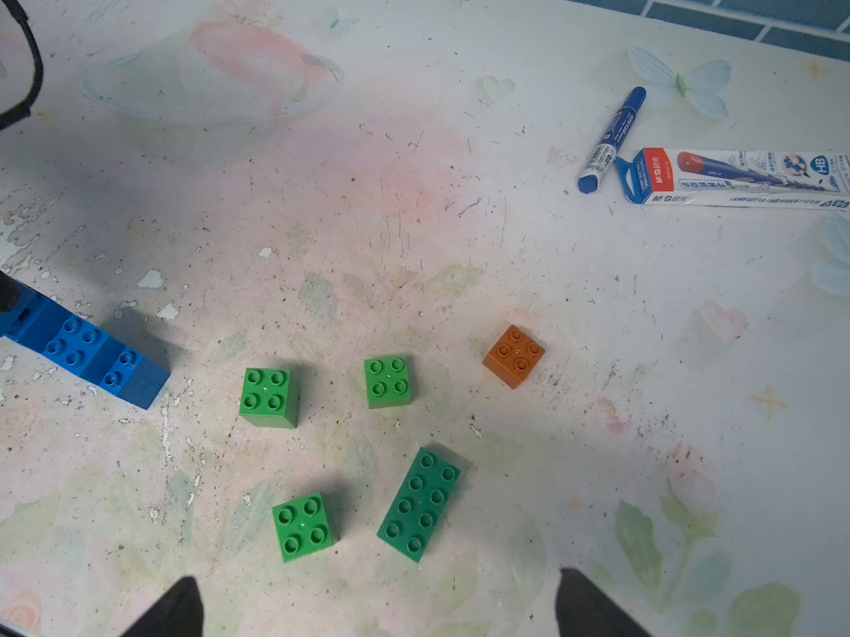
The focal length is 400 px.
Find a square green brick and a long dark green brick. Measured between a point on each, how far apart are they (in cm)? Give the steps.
Square green brick: pixel (304, 526), depth ≈ 24.3 cm
Long dark green brick: pixel (420, 504), depth ≈ 26.3 cm
Offset across the image ≈ 7.4 cm
Depth offset = 26.3 - 24.3 = 2.0 cm
Straight-line distance = √(offset across the image² + depth offset²) = √(7.4² + 2.0²) = 7.7 cm
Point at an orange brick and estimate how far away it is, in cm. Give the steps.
Pixel: (514, 356)
Edge pixels: (498, 377), (530, 336)
Size in the image = √((530 - 498)² + (377 - 336)²) = 52 px
True size ≈ 3.7 cm
Distance from the camera = focal length × true size / size in the image = 400 × 3.7 / 52 = 28.5 cm
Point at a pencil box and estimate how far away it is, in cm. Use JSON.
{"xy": [739, 179], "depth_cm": 34.6}
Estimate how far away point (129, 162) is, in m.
0.384
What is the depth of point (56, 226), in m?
0.362
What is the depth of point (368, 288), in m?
0.335
